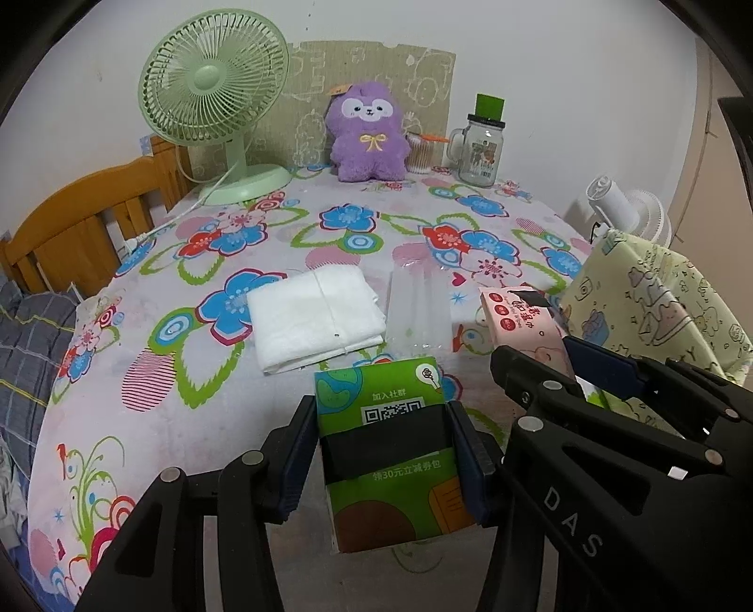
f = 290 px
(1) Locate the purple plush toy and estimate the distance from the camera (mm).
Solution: (369, 134), 408 mm
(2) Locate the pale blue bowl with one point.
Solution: I can't tell, because I don't see any pale blue bowl.
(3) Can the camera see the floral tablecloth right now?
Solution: yes
